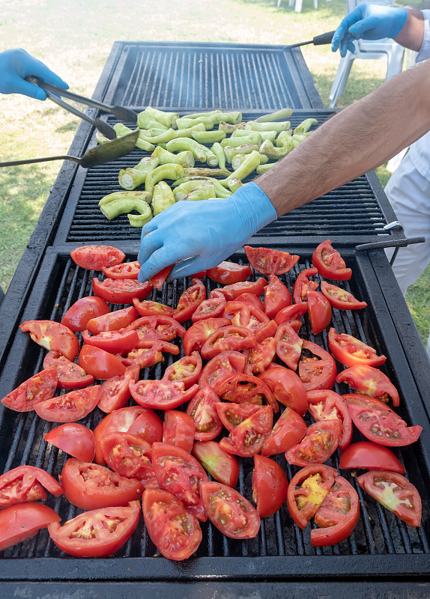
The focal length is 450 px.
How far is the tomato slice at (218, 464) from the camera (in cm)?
53.8
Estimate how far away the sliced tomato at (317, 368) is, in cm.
62.4
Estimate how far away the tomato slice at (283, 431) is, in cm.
54.5
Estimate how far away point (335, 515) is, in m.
0.491
